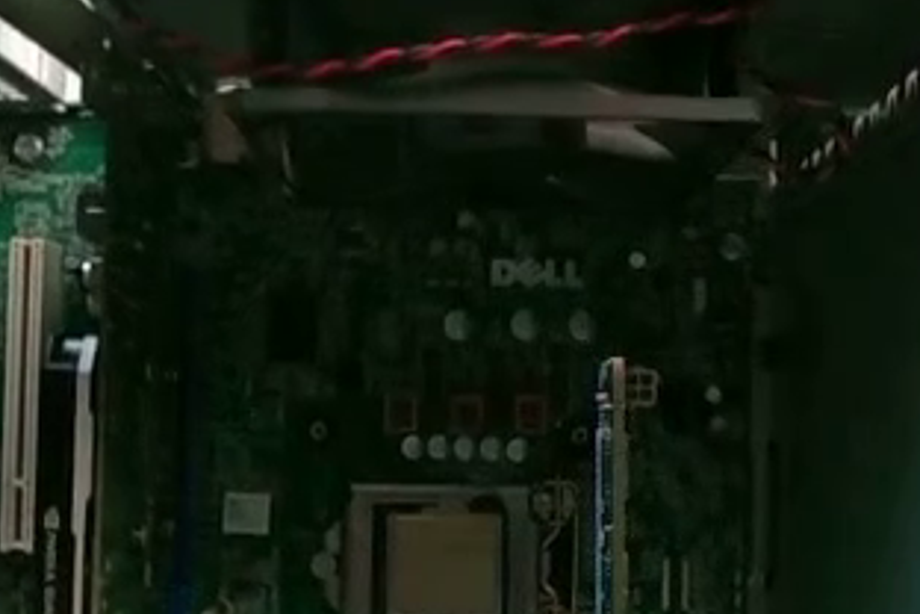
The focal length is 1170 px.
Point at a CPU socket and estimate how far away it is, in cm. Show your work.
Location: (437, 556)
Endpoints: (343, 569), (538, 569)
Size in pixels = 538 - 343 = 195 px
Real size: about 5.5 cm
Depth = focal length * real size / size in pixels = 1170 * 5.5 / 195 = 33.0 cm
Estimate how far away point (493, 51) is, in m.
0.19
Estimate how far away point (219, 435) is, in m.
0.33
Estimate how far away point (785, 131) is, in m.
0.31
